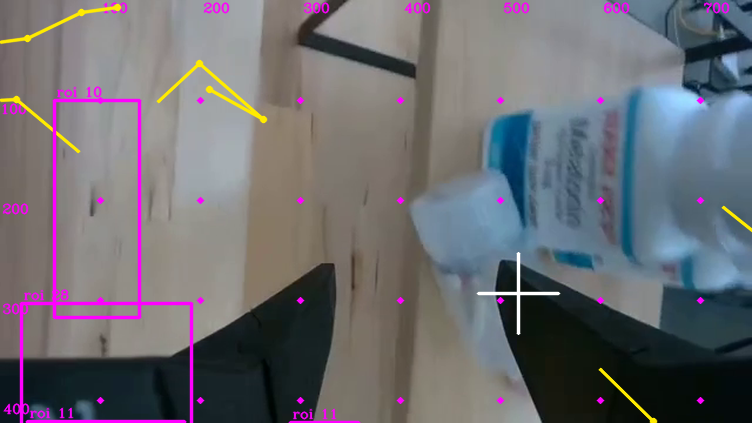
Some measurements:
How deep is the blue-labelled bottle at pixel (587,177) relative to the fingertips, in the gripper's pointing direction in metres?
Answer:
0.013 m
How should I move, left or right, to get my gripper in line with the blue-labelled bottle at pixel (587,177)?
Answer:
right
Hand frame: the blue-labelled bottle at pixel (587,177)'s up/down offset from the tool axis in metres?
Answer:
up 0.027 m
